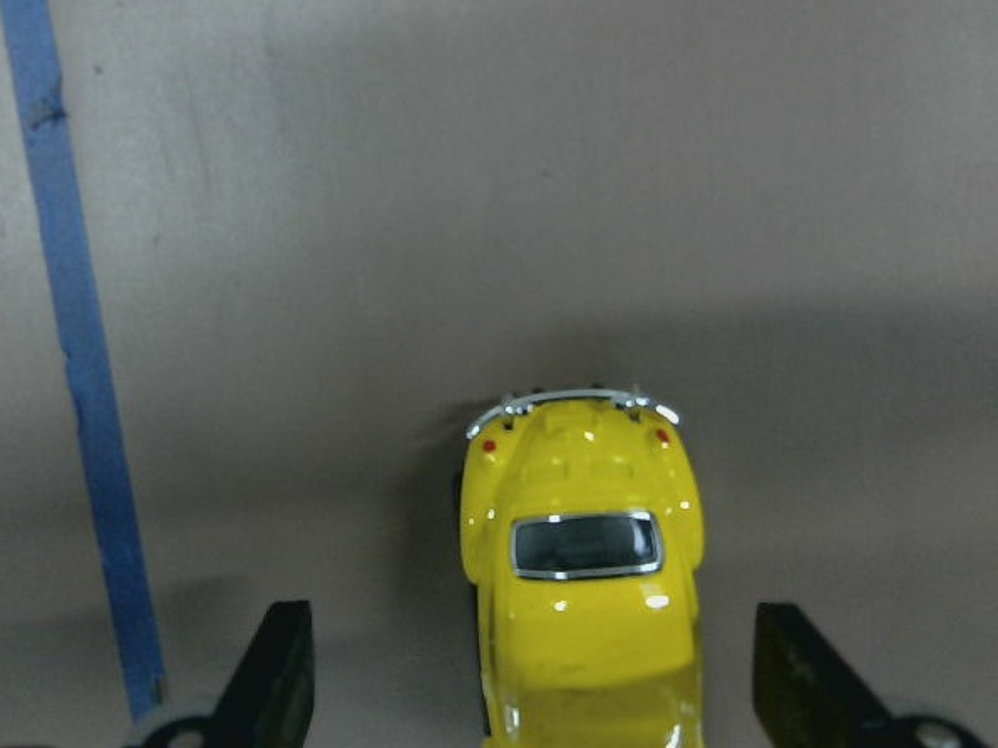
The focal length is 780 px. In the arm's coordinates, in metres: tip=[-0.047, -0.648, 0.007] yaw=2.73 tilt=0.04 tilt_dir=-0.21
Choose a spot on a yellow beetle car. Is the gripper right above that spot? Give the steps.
Yellow beetle car: at (580, 504)
Going straight down, the gripper lands at: (526, 627)
Gap right in the picture ≈ 0.009 m
Gap up in the picture ≈ 0.031 m
Picture right, in the arm's axes = (cos(yaw), sin(yaw)) = (cos(2.73), sin(2.73)) = (-0.916, 0.400)
Picture up, in the arm's axes = (-sin(yaw), cos(yaw)) = (-0.400, -0.916)
Move = gap right · picture right + gap up · picture up = 0.009 · (-0.916, 0.400) + 0.031 · (-0.400, -0.916) = (-0.021, -0.025) m
Goal = tip + move = (-0.047, -0.648) + (-0.021, -0.025) = (-0.068, -0.673) m
Distance to move = √((-0.021)² + (-0.025)²) = 0.033 m
Lined up (within 0.02 m)? 0.033 ≥ 0.02, so no
